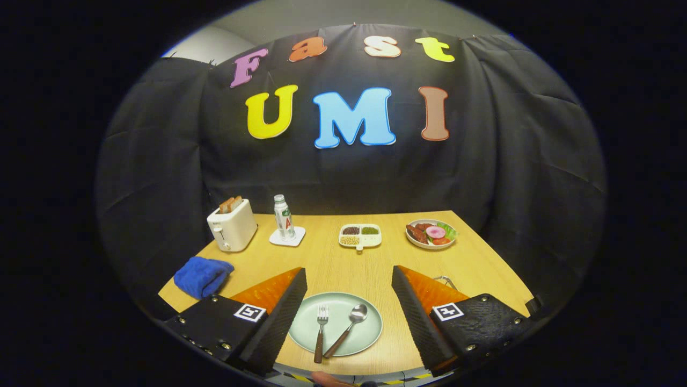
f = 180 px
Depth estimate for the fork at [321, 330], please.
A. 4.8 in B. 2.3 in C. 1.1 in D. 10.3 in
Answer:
D. 10.3 in
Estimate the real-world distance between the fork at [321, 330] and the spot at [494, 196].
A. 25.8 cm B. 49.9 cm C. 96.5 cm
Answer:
C. 96.5 cm
